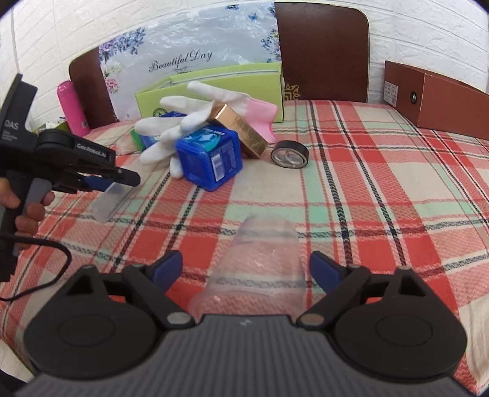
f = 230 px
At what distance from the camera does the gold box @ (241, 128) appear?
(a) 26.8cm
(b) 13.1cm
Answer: (a)
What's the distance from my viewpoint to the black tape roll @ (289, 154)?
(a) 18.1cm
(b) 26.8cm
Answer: (b)
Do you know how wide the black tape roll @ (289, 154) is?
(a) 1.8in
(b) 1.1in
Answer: (a)
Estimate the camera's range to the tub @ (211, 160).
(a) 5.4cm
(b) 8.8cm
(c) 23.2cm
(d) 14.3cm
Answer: (c)
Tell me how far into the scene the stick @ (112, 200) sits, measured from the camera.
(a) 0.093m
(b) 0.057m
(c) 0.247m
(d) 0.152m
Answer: (c)
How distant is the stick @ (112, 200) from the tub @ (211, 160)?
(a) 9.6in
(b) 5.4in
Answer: (b)
